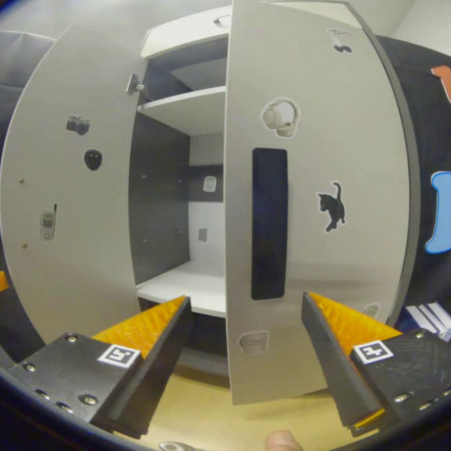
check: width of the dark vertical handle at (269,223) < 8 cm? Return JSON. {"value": true}
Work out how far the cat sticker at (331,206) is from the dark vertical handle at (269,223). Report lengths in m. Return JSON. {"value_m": 0.073}
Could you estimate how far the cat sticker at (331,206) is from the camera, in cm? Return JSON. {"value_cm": 22.8}
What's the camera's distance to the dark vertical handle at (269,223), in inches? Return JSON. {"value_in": 8.6}
